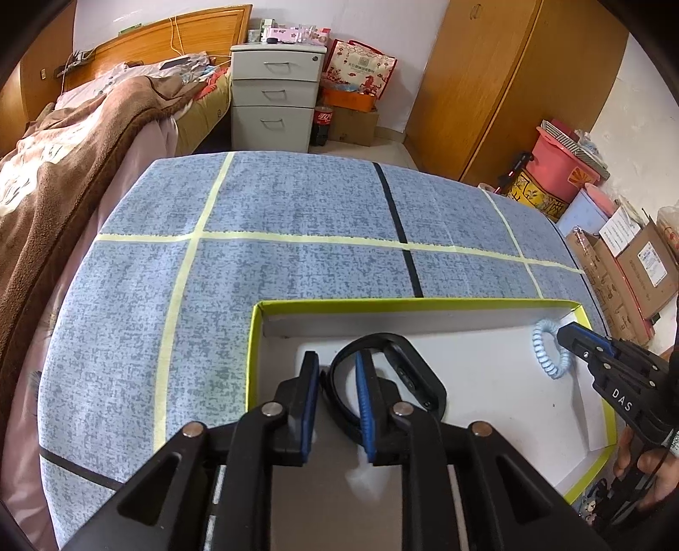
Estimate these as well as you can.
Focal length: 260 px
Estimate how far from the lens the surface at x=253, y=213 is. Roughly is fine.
About 187 millimetres from the camera.
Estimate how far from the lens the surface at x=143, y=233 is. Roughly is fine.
About 157 millimetres from the camera.
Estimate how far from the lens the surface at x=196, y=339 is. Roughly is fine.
About 127 millimetres from the camera.
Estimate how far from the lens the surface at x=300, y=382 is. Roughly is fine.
About 93 millimetres from the camera.
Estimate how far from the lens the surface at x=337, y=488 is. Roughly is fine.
About 98 millimetres from the camera.
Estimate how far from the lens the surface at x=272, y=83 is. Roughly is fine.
About 818 millimetres from the camera.
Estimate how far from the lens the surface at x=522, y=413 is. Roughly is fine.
That's 132 millimetres.
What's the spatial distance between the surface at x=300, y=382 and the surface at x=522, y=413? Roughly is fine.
roughly 157 millimetres
